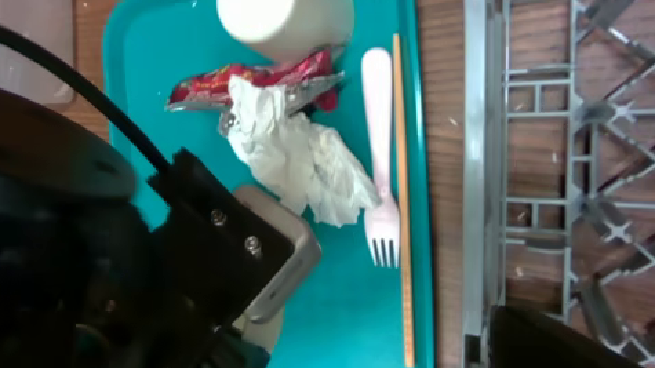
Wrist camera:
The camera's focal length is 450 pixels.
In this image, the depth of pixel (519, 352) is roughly 4 inches.
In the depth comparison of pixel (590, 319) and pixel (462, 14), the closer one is pixel (590, 319).
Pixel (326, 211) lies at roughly 13 inches from the camera.
